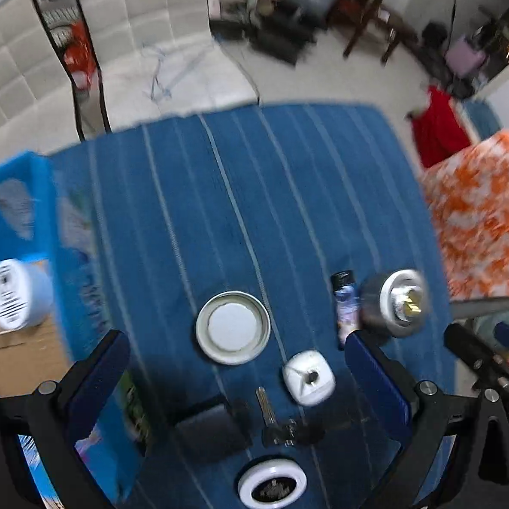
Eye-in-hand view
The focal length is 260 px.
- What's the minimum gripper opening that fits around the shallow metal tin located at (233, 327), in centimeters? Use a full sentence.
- Side to side, the width of the shallow metal tin located at (233, 327) is about 6.7 centimeters.
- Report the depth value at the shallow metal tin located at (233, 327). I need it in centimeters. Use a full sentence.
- The shallow metal tin located at (233, 327) appears at a camera distance of 22.5 centimeters.
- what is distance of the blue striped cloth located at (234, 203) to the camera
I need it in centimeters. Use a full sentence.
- The blue striped cloth located at (234, 203) appears at a camera distance of 25.9 centimeters.
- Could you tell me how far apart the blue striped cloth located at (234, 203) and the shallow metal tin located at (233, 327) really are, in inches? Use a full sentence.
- As the crow flies, the blue striped cloth located at (234, 203) to the shallow metal tin located at (233, 327) is 4.7 inches.
